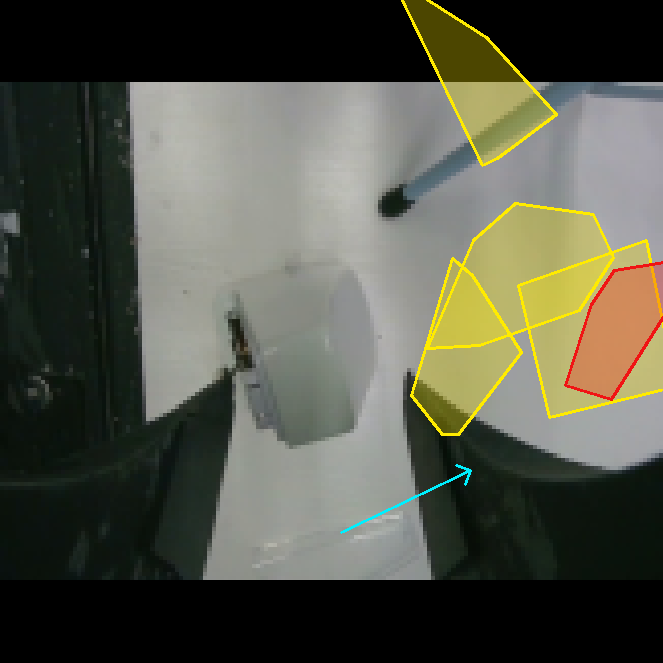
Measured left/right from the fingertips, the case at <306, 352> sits 0.003 m to the left.
